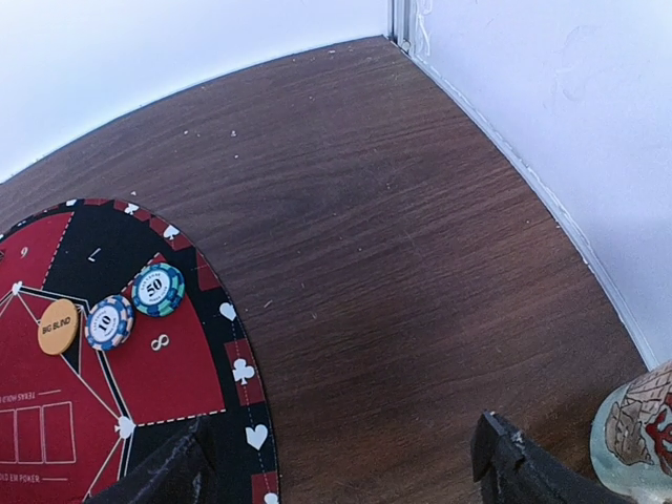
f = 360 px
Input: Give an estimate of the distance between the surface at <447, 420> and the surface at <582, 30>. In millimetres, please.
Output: 301 millimeters
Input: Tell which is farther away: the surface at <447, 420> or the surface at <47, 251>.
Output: the surface at <47, 251>
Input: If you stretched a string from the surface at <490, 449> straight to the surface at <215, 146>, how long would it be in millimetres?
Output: 324 millimeters
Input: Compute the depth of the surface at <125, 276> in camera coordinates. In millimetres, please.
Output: 245 millimeters
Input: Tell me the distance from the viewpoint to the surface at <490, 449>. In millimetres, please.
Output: 81 millimeters
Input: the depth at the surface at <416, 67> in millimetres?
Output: 367 millimeters
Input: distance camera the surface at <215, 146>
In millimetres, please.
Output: 317 millimeters
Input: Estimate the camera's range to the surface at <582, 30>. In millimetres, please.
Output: 200 millimeters
